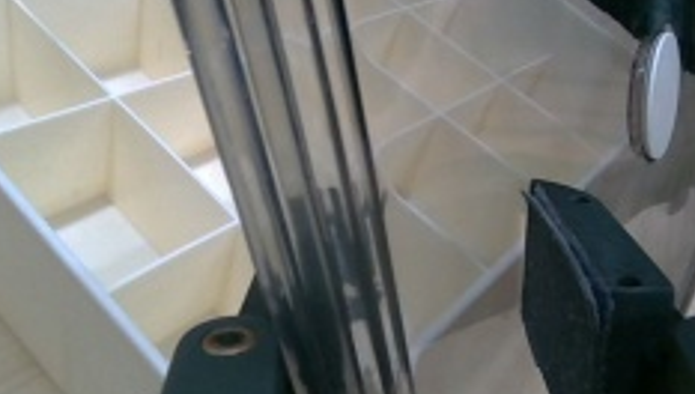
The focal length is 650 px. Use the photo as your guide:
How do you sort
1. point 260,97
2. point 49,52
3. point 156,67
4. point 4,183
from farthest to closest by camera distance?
point 156,67 > point 49,52 > point 4,183 > point 260,97

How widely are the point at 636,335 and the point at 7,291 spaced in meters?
0.17

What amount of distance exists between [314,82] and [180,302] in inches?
6.13

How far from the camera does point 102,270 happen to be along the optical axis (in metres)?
0.23

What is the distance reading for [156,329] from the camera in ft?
0.67

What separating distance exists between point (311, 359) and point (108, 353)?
93 mm

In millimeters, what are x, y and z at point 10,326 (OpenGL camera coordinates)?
(-102, -39, -201)

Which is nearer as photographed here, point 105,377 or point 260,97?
point 260,97

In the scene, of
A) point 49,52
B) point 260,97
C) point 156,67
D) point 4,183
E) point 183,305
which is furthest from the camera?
point 156,67

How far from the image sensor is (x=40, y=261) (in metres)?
0.15

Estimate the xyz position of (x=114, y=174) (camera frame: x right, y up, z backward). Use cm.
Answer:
(-8.3, 0.8, -23.7)

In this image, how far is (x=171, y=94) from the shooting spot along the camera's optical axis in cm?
23.6

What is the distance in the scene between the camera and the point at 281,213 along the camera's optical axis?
0.07m

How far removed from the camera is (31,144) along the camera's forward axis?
0.668 ft

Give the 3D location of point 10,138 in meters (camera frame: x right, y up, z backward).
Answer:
(-0.100, 0.017, -0.196)

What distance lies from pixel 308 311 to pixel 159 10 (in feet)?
0.77

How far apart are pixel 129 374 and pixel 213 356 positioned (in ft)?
0.28

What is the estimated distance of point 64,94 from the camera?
0.774ft

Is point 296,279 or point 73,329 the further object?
point 73,329

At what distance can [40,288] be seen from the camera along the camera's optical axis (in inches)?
6.43

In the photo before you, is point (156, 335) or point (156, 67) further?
point (156, 67)

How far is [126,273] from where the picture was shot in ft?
0.76
